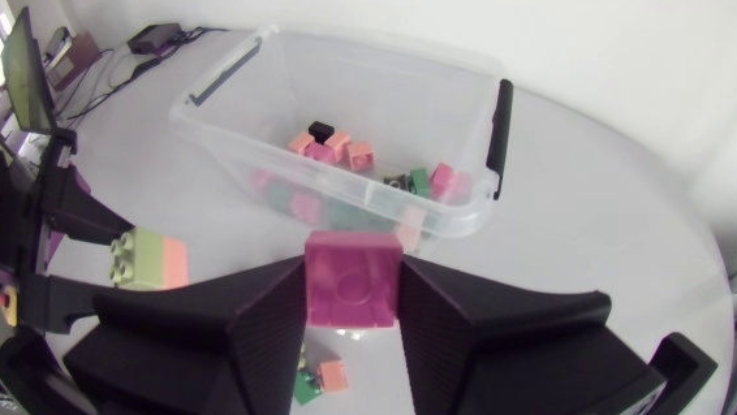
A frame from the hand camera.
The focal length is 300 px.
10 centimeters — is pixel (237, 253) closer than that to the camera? no
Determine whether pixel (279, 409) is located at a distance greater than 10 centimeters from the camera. no
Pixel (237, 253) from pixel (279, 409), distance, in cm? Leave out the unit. 31.0
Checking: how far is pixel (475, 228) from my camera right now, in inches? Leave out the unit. 6.6
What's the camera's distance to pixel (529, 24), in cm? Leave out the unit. 38.1
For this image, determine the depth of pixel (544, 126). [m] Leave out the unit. 0.433
